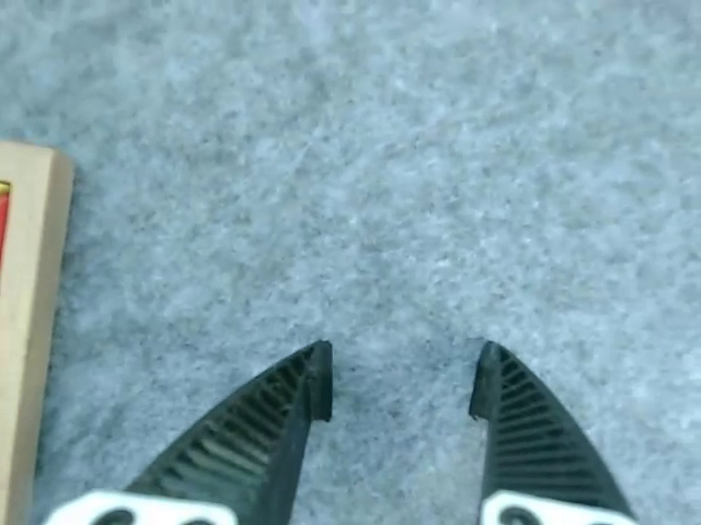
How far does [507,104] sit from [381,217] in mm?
40

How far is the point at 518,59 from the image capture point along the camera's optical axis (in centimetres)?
11.8

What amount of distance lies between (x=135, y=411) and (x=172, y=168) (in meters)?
0.06

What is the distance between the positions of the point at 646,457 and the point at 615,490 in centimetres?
5.1

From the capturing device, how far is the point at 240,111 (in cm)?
12.2

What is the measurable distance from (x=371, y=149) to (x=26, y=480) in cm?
12.1

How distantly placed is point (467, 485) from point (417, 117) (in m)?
0.09

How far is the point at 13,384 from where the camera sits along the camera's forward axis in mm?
119

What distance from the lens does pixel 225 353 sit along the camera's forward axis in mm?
126

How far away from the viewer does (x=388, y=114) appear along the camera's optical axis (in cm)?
11.9

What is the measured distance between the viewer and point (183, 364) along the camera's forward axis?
0.414 ft

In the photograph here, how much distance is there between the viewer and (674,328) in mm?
119

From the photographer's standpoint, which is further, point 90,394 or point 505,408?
point 90,394

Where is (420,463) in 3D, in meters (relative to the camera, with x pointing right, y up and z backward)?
(0.014, -0.050, -0.123)

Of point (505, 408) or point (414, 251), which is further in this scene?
point (414, 251)

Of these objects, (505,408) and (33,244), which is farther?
(33,244)

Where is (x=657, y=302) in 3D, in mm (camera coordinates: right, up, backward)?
(70, -9, -119)

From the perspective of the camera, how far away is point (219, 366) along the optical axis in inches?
4.95

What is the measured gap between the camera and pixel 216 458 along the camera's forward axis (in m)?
0.08

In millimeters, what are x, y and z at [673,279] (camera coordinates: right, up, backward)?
(74, -4, -118)

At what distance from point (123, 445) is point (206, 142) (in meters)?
0.08
